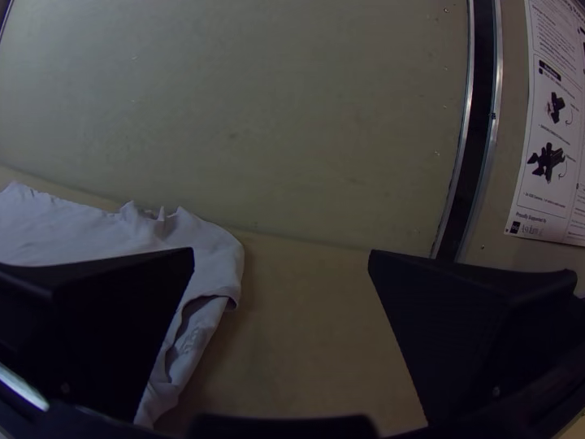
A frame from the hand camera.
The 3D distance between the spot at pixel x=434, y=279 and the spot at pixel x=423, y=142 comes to 0.557 m.
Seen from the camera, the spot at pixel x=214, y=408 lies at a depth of 0.180 m.
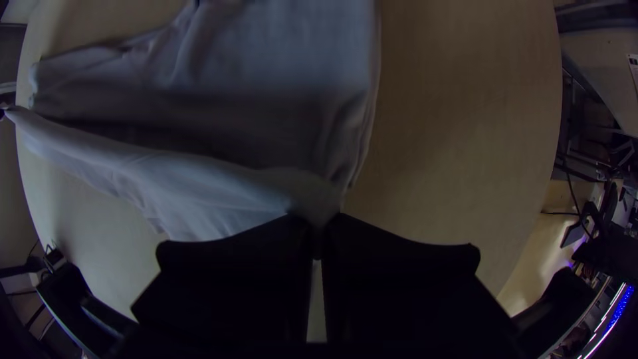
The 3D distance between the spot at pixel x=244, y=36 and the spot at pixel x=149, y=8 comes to 0.133 m.
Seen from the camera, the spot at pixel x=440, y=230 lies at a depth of 0.197 m.
